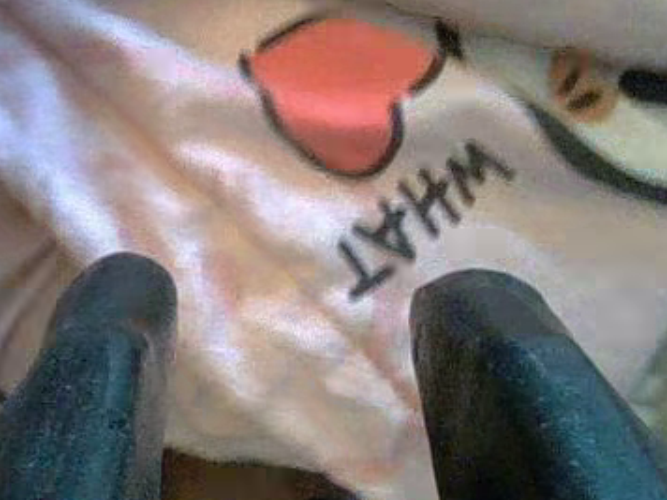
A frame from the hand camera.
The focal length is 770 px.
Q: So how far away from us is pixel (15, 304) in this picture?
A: 265 mm
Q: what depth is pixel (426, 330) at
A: 101 mm
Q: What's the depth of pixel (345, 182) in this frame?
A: 258 mm
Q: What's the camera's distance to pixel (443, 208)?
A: 263 mm
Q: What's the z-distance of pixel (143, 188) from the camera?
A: 253 mm
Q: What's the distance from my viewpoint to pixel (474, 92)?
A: 263 mm
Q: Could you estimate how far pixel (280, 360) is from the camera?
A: 260 mm
